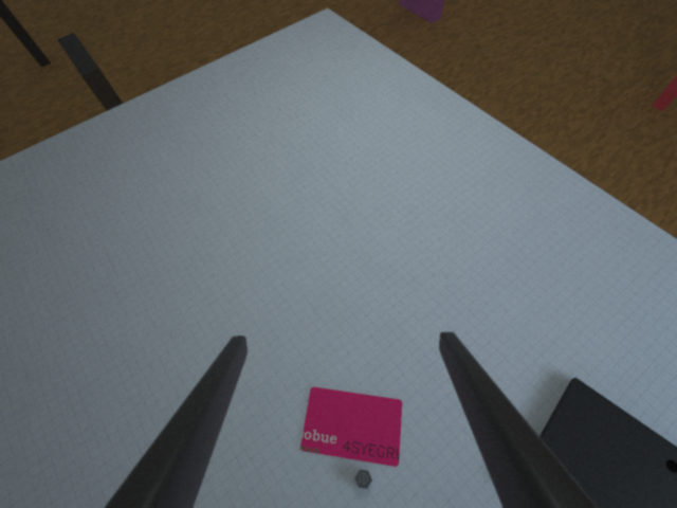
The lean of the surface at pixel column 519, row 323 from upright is 90°.
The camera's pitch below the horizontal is 61°.
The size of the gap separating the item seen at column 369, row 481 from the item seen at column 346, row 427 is 0.6 centimetres.
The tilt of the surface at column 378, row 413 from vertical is 90°.
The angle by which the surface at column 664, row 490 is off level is 0°.
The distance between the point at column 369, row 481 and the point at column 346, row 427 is 4.5 centimetres.
